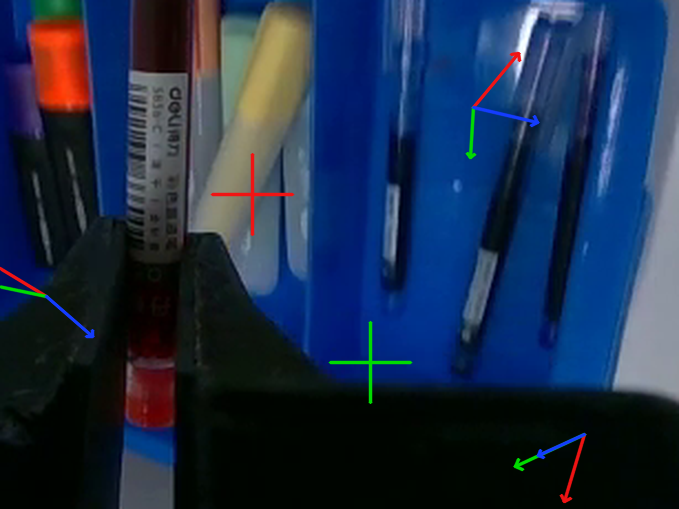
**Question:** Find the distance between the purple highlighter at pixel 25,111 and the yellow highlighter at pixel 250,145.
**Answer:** 12.0 cm.

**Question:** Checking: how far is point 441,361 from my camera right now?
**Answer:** 36.3 cm.

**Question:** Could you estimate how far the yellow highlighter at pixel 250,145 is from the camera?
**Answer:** 30.5 cm.

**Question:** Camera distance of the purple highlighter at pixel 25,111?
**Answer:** 36.0 cm.

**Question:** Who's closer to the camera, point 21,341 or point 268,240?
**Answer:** Point 21,341.

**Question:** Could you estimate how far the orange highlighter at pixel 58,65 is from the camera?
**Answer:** 32.1 cm.

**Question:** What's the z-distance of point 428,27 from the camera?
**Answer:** 29.9 cm.

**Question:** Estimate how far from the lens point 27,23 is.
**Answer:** 35.4 cm.

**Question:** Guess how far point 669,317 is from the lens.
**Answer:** 32.6 cm.

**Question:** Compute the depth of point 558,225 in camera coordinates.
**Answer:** 31.5 cm.

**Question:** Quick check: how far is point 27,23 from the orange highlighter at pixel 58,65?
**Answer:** 5.0 cm.

